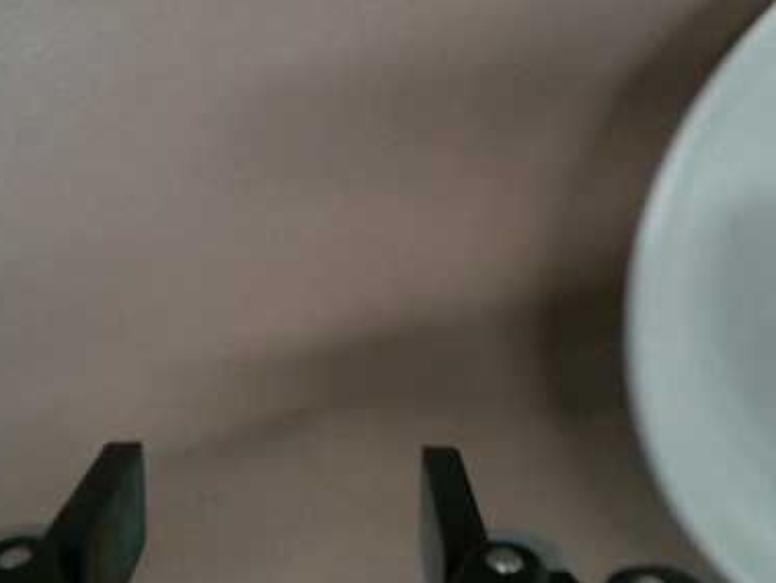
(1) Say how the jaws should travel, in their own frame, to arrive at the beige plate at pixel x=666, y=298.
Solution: 3.6 inches to the right, 1.2 inches up, 1.3 inches forward
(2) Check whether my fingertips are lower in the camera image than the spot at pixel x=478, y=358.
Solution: yes
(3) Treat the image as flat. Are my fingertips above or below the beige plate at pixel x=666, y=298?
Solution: below
